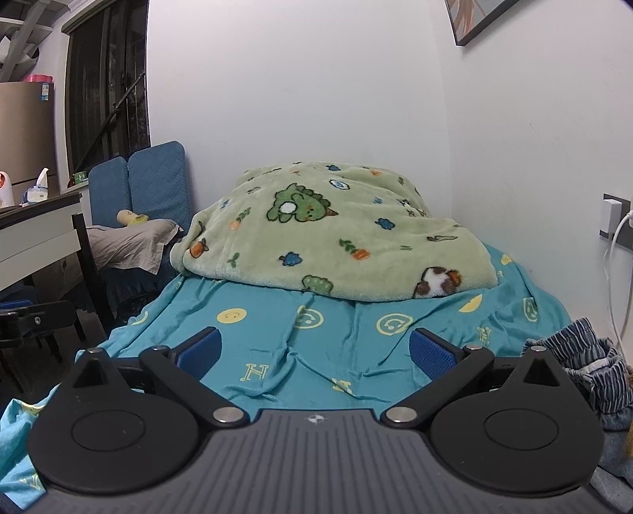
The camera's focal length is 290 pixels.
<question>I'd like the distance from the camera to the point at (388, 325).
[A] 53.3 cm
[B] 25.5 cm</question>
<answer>A</answer>
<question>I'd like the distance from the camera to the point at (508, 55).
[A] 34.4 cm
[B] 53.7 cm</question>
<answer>B</answer>
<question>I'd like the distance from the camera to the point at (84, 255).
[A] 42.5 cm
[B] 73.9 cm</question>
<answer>B</answer>
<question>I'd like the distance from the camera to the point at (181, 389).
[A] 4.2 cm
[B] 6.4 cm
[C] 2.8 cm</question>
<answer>B</answer>
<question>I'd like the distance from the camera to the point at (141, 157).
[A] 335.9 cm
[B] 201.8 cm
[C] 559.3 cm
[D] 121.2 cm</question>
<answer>D</answer>
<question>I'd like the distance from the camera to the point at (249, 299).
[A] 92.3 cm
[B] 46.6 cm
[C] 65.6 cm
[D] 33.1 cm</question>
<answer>C</answer>
